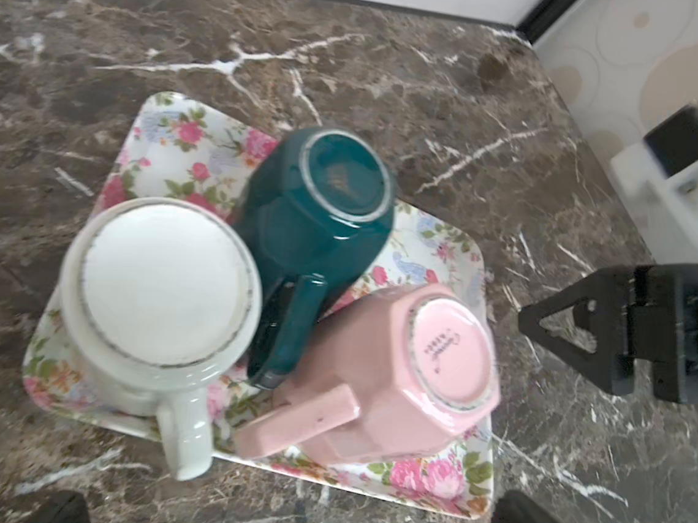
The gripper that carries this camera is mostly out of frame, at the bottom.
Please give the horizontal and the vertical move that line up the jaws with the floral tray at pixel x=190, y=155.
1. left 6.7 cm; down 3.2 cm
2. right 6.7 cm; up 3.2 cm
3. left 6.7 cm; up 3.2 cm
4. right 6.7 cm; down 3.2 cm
3.
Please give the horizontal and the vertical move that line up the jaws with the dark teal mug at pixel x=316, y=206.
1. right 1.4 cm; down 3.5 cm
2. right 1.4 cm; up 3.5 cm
2.
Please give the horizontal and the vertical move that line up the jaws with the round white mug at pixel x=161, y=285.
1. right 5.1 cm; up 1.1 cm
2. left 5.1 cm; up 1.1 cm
2.
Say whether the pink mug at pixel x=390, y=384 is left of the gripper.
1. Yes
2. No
2.
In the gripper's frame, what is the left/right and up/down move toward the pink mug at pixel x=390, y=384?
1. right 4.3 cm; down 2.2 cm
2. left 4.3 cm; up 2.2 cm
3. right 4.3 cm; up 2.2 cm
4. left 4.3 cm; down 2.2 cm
1.
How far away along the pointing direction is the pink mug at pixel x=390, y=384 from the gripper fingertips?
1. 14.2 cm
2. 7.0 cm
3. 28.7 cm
2.
